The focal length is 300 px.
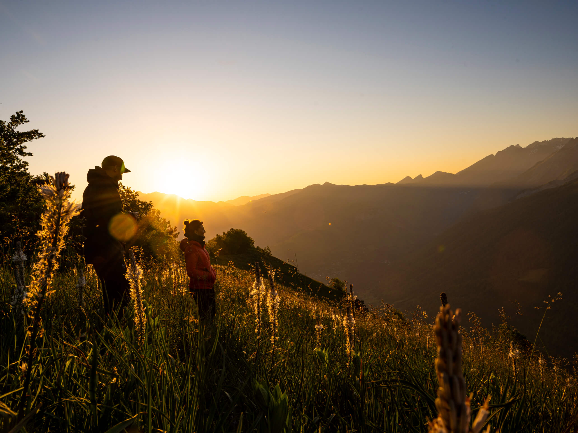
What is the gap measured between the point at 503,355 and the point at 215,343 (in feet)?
24.2

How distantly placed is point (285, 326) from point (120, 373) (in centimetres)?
277

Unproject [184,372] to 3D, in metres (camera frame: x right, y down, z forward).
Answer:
(-0.75, 1.12, 2.17)

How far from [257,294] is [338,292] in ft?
146

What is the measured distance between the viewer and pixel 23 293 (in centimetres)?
290

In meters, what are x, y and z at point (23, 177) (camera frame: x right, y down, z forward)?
(-18.48, -2.74, 20.95)

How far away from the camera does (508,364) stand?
5902mm

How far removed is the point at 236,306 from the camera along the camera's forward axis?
5746 mm

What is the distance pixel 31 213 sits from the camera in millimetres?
12734

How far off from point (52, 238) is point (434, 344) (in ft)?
17.7

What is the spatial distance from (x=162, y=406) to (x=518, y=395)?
2114 millimetres

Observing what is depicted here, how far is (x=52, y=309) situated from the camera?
10.2 ft

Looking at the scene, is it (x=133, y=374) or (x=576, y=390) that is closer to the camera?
(x=133, y=374)

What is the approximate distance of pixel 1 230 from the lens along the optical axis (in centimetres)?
1228

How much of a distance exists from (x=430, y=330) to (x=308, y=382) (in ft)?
14.8

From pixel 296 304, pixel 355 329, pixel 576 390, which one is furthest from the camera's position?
pixel 296 304

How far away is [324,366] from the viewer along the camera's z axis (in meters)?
2.73

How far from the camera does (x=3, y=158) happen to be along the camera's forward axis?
25078 mm

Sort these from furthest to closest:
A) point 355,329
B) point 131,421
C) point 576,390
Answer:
point 576,390
point 355,329
point 131,421

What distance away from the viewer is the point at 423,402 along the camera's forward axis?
2.20 metres

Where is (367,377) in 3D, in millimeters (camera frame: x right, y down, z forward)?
(725, 1497, 2793)

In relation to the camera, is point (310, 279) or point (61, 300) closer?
point (61, 300)

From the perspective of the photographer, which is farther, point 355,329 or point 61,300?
point 61,300
